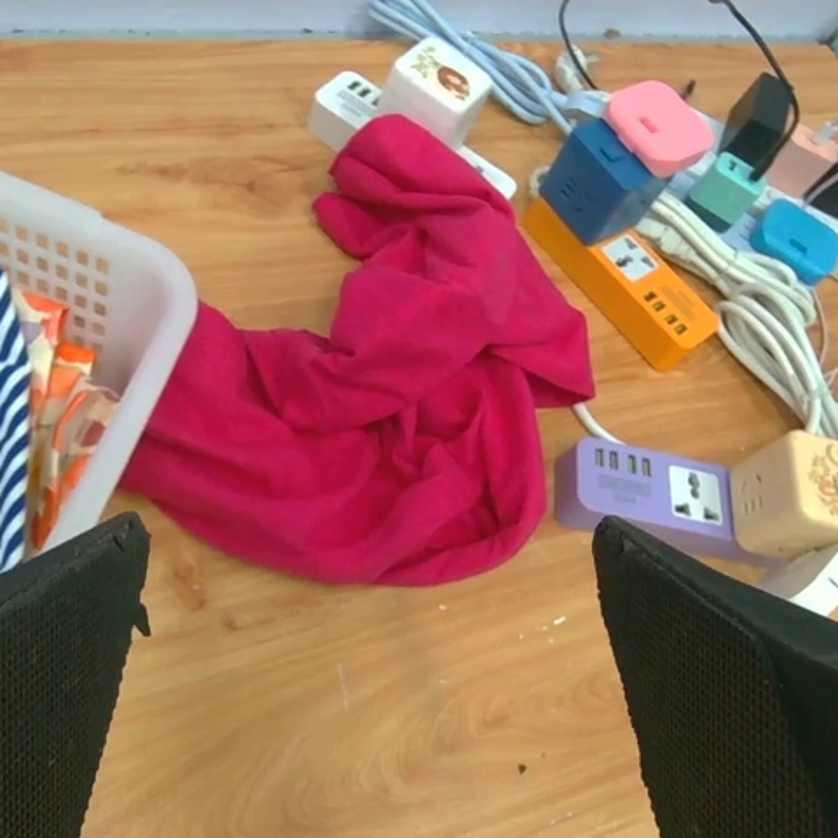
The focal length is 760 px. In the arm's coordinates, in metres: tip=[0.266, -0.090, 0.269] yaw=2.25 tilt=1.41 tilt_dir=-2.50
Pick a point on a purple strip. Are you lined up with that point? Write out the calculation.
Purple strip: pixel (645, 489)
Where the gripper would land if lowered vertically: (253, 725)
Gap right in the image ≈ 0.218 m
Gap up in the image ≈ 0.139 m
Image right, in the arm's axes = (cos(yaw), sin(yaw)) = (cos(2.25), sin(2.25)) = (-0.628, 0.778)
Image up, in the arm's axes = (-sin(yaw), cos(yaw)) = (-0.778, -0.628)
Move = gap right × image right + gap up × image up = 0.218 × (-0.628, 0.778) + 0.139 × (-0.778, -0.628) = (-0.245, 0.082) m
Goal = tip + move = (0.266, -0.090) + (-0.245, 0.082) = (0.021, -0.008) m
Distance to move = √((-0.245)² + 0.082²) = 0.258 m
Lined up (within 0.02 m)? 0.258 ≥ 0.02, so no
